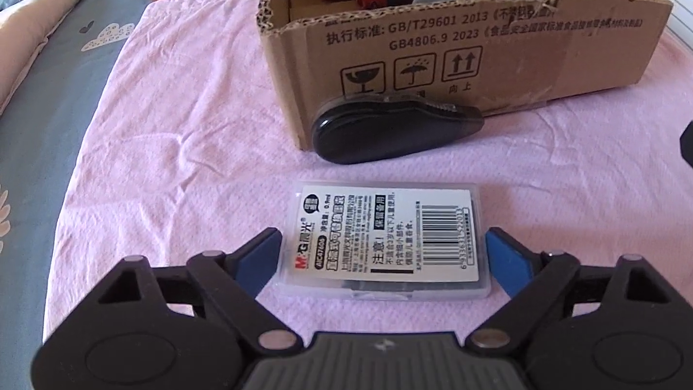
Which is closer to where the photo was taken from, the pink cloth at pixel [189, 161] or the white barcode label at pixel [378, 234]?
white barcode label
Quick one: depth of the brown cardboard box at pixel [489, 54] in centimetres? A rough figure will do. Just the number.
17
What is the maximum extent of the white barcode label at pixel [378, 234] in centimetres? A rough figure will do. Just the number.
8
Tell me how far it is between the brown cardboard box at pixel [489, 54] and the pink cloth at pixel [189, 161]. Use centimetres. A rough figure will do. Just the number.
17
